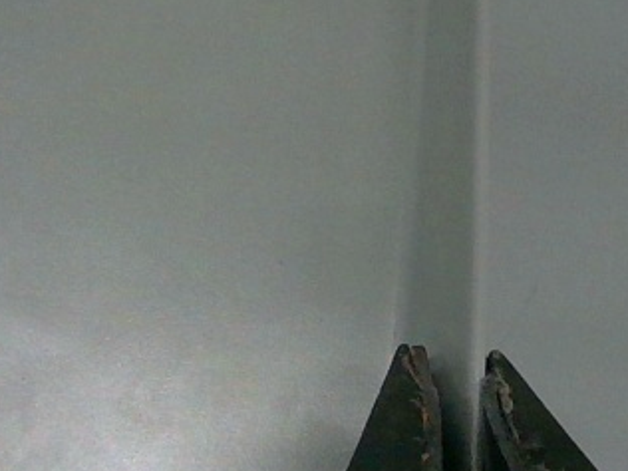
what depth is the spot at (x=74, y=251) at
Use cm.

It's roughly 11.5 centimetres from the lens.

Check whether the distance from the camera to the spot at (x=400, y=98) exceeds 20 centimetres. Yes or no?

No

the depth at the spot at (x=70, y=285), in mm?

It's 113 millimetres away.

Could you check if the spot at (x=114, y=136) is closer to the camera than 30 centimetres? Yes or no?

Yes

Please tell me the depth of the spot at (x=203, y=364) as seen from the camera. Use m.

It's 0.109 metres away.

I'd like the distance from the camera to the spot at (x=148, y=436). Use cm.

The camera is 10.6 centimetres from the spot at (x=148, y=436).

